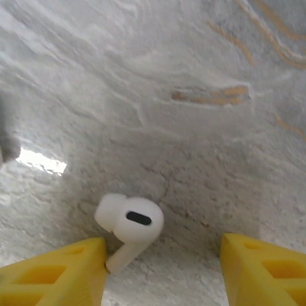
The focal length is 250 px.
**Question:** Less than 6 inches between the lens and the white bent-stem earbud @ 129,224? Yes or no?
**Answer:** Yes.

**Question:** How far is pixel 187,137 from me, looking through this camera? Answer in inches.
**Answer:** 3.2 inches.

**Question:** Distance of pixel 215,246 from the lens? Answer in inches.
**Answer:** 3.7 inches.

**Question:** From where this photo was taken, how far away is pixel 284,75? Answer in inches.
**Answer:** 2.9 inches.

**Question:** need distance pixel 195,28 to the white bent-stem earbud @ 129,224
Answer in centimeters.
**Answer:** 6.3 centimeters.

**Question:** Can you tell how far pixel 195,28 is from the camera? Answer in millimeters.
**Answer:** 71 millimeters.

